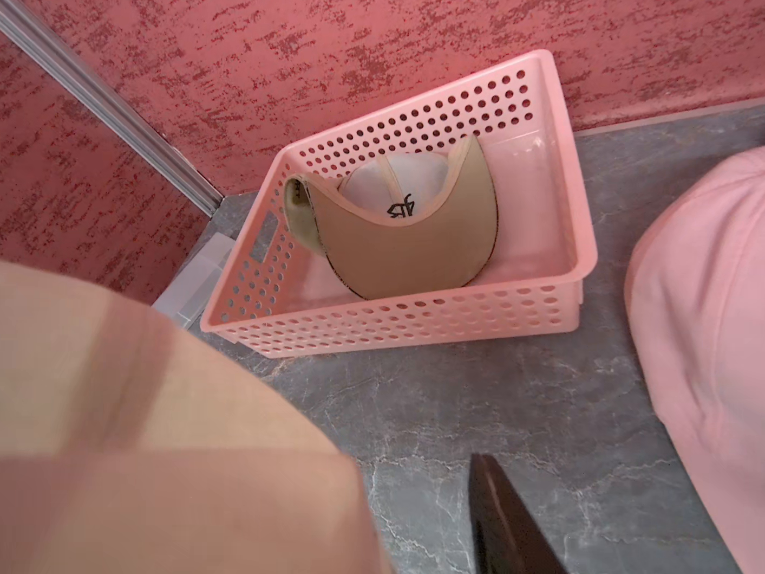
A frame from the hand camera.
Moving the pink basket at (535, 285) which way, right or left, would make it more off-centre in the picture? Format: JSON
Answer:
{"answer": "right"}
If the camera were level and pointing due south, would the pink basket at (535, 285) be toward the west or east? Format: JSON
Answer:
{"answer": "west"}
